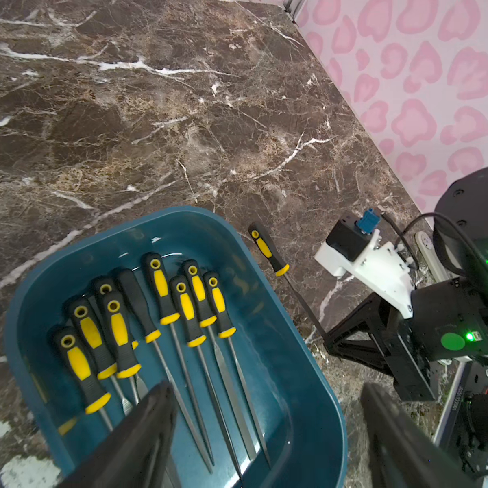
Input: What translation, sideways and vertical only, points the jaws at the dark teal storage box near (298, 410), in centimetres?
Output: Right 3.0 cm, then down 16.0 cm.
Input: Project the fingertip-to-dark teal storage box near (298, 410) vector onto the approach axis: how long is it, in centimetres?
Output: 10.1 cm.
